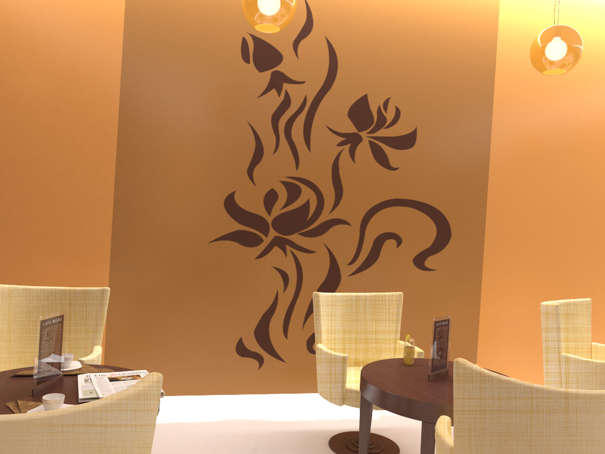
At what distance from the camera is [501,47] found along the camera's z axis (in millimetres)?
4611

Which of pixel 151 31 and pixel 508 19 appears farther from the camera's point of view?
pixel 508 19

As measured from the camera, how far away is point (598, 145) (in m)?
4.88

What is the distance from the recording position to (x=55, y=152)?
148 inches

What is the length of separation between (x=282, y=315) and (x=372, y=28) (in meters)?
2.47

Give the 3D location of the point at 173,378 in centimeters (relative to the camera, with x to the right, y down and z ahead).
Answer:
(-98, 116, 399)

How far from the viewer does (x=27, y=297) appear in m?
3.19

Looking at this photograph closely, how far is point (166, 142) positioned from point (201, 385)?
1.88m

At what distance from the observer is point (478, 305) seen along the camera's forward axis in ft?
15.1

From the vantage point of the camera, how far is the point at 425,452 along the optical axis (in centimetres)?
245

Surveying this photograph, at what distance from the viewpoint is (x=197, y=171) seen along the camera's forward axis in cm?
400

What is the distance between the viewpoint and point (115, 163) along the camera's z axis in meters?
3.86

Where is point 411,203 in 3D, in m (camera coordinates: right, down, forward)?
(0.92, -0.20, 4.44)

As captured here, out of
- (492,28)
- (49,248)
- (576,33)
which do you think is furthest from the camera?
(492,28)

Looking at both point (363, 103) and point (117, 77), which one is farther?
point (363, 103)

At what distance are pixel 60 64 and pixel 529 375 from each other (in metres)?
4.66

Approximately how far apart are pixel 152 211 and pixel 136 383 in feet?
8.63

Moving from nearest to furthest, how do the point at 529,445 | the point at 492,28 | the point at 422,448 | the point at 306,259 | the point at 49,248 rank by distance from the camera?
the point at 529,445, the point at 422,448, the point at 49,248, the point at 306,259, the point at 492,28

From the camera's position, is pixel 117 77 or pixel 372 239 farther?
pixel 372 239

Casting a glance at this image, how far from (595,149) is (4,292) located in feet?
16.2

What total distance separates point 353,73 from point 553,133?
1966 millimetres

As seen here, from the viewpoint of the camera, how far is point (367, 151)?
14.2 ft

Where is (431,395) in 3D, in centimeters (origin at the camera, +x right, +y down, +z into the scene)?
(63, 82, 255)
